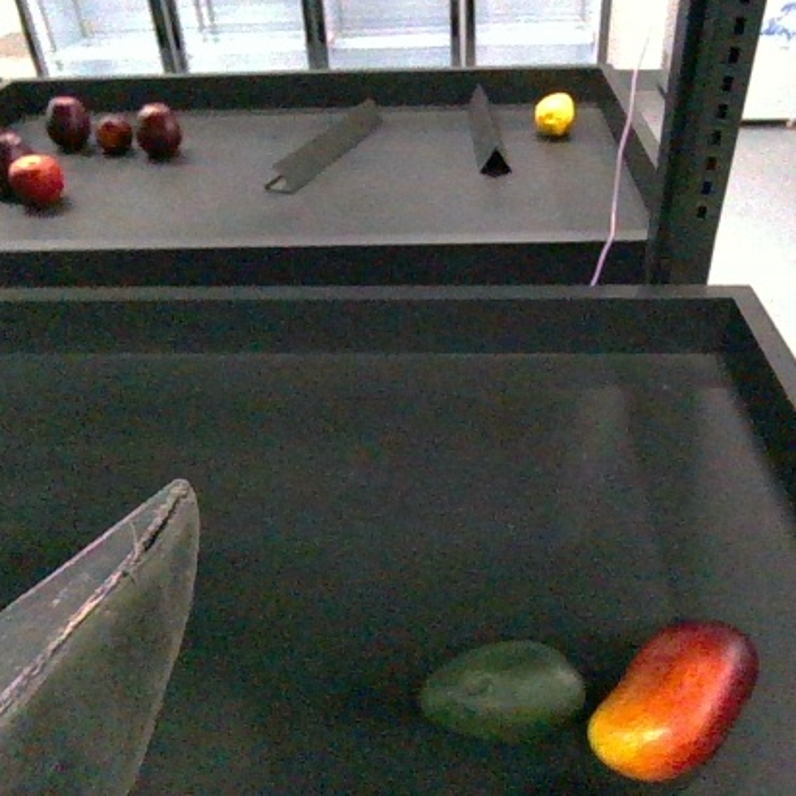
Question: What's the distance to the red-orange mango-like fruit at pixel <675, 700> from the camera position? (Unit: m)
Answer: Approximately 0.442 meters.

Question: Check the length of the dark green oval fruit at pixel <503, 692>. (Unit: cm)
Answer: Approximately 10.1 centimeters.

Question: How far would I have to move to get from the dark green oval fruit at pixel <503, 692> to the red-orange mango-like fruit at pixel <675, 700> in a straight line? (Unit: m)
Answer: Approximately 0.099 meters.

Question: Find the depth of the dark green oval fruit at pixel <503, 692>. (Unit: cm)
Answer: Approximately 45.3 centimeters.

